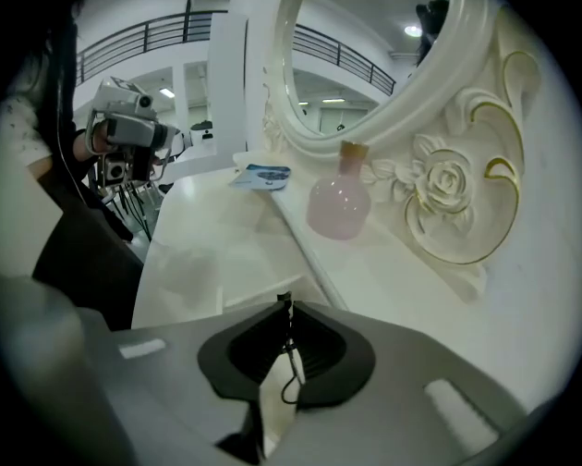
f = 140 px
| can see the blue-and-white sachet | Yes |
| farther from viewpoint the spot at [351, 201] vs the spot at [192, 284] | The spot at [192, 284] |
